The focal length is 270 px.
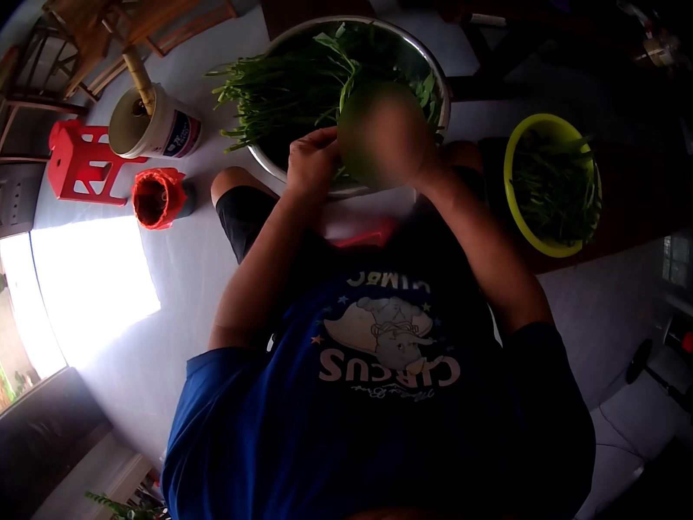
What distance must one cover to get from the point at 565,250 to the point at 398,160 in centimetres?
46.8

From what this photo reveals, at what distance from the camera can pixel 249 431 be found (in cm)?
17.1

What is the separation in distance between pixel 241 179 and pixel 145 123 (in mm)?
778

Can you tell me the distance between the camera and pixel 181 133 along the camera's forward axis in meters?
0.841

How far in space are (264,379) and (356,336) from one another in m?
0.113

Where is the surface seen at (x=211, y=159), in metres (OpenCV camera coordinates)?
(-0.633, -0.477, 1.076)

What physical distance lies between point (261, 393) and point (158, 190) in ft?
3.521

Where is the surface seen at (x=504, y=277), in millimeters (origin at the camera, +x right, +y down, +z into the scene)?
(211, 22, 310)

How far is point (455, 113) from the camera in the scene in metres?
0.897

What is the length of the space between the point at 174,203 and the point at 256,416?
3.171ft

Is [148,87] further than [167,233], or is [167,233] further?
[167,233]

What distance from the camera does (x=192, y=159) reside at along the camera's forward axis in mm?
1040

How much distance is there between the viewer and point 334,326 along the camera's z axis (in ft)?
0.979

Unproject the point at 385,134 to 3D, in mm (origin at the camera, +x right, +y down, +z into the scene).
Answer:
(52, -164, 320)

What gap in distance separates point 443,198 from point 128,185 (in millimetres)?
1634

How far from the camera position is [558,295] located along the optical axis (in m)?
1.007

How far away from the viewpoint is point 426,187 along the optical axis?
1.123 feet

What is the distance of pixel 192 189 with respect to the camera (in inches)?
40.18

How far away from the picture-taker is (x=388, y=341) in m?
0.294
